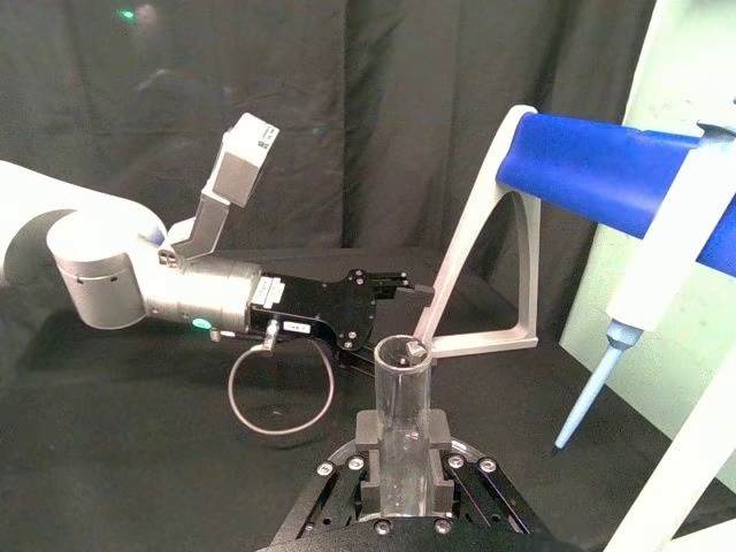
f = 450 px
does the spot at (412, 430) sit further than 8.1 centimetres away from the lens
yes
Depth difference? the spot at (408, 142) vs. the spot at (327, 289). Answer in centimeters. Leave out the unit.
40.3
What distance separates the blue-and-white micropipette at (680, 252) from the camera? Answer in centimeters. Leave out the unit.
25.2
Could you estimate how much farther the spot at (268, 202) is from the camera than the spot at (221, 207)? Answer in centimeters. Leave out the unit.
48.9
